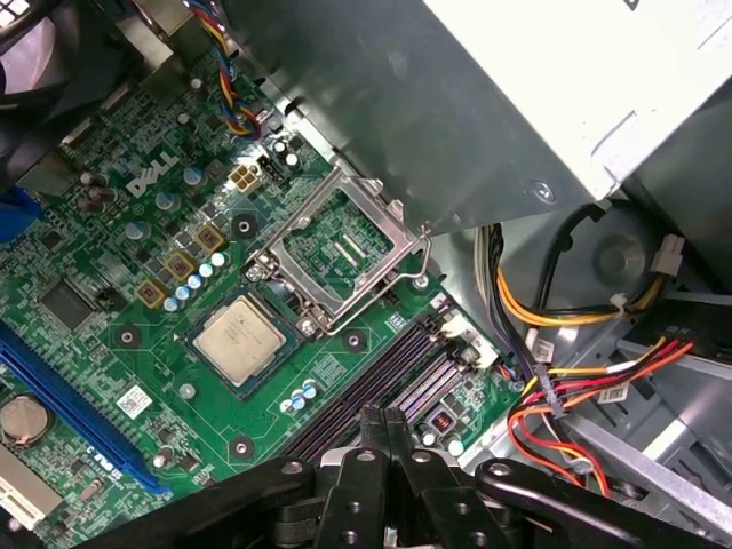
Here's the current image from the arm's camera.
[INFO] camera-nearest of the grey power supply box located at (480, 104) and the green motherboard located at (104, 216): The grey power supply box
[INFO] Euclidean the green motherboard located at (104, 216)–the cpu located at (241, 341): 8.5cm
[INFO] grip width for the cpu located at (241, 341): 3.4cm
